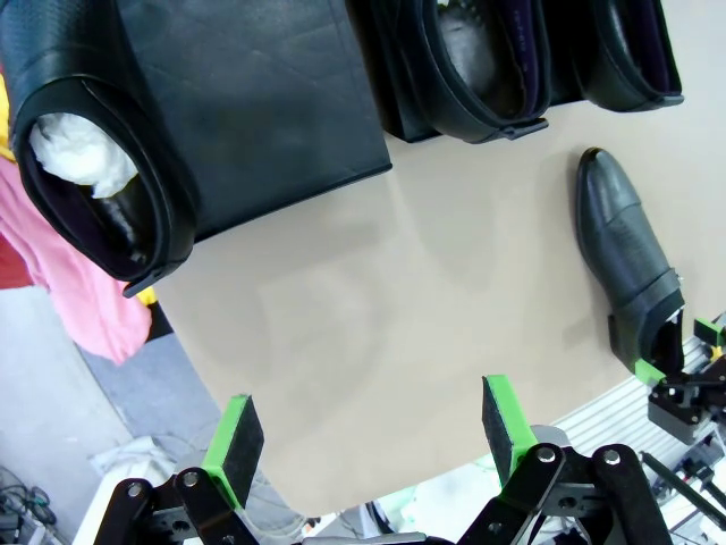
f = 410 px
In this image, is the stand seen at (266, 102) over 40 centimetres away from the camera? True or false?
=> False.
What is the distance between the camera and point (377, 420)? Give it in cm. Roughly is fine. Spell it out.
=> Forty-two centimetres.
How far away from the viewer does point (463, 329) sit? Give it in cm. Roughly is fine. Spell it out.
=> Forty-one centimetres.
Of point (85, 316) and point (515, 317), which is a longer way from the camera?
=> Point (85, 316).
From the camera's point of view, is point (150, 283) or point (381, 154) farther away?
=> Point (381, 154).
Looking at this photo, what's the depth of point (149, 478)? Give it in cm. Roughly is fine. Spell it out.
=> One hundred thirty-six centimetres.
what is distance between the stand seen at (266, 102) and point (85, 316)
Give it in cm. Roughly is fine. Spell it out.
=> Seventy-nine centimetres.
